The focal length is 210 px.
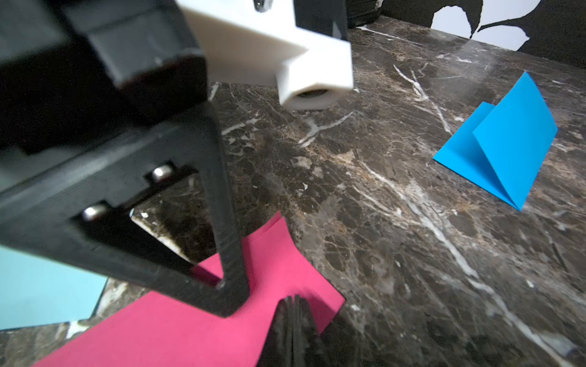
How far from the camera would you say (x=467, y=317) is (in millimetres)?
100

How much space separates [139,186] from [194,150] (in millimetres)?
19

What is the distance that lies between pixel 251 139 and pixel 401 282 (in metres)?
0.142

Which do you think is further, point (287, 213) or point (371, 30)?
point (371, 30)

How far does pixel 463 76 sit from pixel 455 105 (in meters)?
0.069

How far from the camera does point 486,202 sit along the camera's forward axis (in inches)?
5.52

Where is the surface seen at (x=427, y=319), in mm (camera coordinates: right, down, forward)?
(67, 59, 100)

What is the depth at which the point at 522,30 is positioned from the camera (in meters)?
0.301

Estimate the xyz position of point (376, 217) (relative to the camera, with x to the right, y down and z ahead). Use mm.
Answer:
(56, 17, 133)

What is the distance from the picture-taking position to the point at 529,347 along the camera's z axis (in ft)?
0.308

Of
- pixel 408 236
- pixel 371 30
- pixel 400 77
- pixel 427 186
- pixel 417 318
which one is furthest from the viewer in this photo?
pixel 371 30

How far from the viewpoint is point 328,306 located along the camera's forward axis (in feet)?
0.331

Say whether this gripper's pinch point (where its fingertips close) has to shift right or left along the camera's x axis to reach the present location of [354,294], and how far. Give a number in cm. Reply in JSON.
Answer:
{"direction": "right", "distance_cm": 3.3}

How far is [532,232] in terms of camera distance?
0.127m

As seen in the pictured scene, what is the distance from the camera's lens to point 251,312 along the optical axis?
0.098 metres

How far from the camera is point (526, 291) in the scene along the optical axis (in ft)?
0.352

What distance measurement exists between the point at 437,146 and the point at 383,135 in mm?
44

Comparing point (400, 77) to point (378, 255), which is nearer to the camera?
point (378, 255)

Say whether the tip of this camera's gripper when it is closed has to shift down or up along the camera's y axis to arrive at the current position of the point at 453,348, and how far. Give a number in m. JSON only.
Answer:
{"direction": "down", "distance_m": 0.017}

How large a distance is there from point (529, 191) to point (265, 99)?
0.740ft

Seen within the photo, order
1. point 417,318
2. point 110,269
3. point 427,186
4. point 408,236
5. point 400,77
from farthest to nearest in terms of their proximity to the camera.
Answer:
point 400,77, point 427,186, point 408,236, point 417,318, point 110,269

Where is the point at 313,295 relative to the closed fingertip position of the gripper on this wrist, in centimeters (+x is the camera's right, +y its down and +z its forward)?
(1.1, -0.1, 0.7)

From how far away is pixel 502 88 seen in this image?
0.230m

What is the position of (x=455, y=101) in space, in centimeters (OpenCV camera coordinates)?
(17.2, -8.4, 21.3)

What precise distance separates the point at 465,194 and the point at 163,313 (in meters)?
0.192

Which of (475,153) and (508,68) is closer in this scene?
(475,153)

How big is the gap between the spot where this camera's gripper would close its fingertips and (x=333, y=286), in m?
0.026
